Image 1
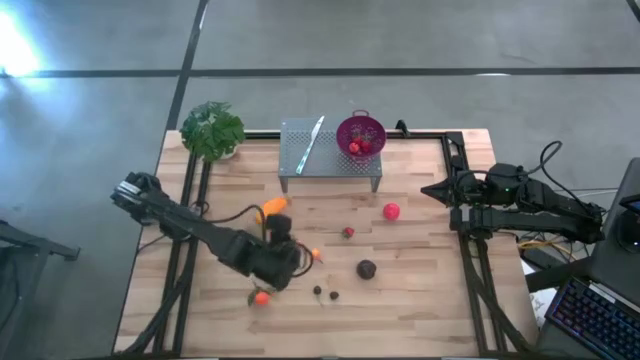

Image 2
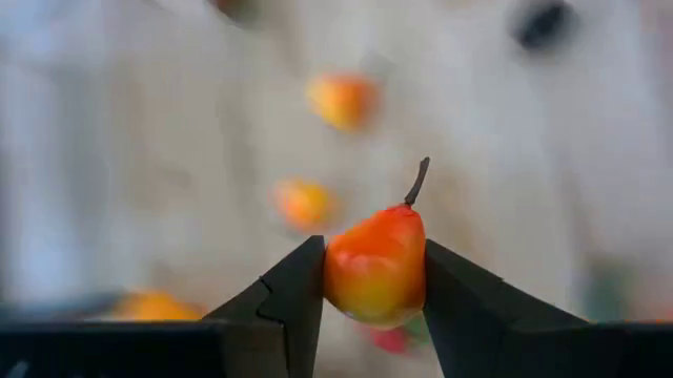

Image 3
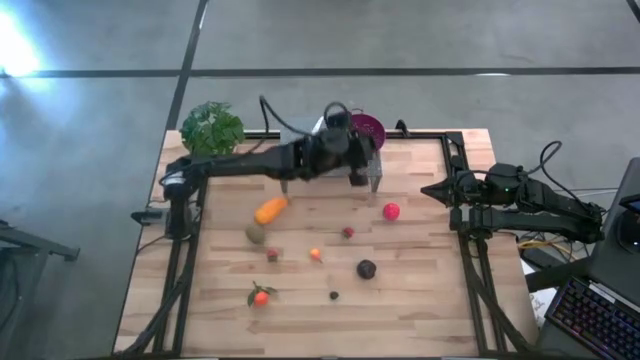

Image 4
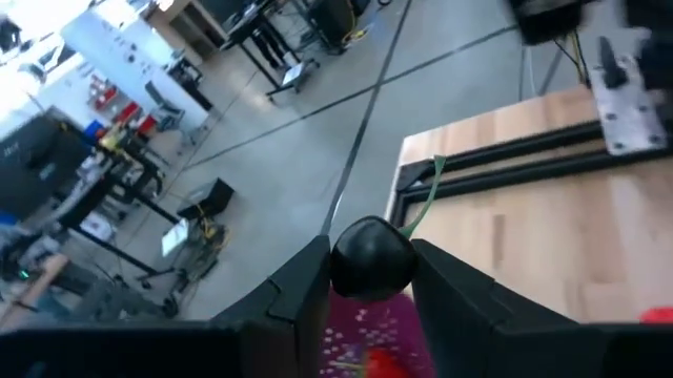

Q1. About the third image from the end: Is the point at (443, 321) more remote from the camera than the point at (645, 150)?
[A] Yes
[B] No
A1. B

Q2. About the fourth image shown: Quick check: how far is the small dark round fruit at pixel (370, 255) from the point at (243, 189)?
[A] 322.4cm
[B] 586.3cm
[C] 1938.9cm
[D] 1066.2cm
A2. A

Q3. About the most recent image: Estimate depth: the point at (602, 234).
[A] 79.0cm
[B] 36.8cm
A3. B

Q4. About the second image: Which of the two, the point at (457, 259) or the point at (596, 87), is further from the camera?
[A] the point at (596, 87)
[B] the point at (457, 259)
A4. A

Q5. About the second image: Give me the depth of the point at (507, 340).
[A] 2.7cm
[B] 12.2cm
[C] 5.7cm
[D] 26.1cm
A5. C

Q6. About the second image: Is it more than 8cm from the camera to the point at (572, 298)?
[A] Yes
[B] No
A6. A

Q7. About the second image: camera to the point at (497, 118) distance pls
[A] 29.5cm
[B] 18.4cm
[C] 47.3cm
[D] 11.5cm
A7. B

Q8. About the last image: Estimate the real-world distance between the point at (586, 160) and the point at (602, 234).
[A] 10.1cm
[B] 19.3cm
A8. A

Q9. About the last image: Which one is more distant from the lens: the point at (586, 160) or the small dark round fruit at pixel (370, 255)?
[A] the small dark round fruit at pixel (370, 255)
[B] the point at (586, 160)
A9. B

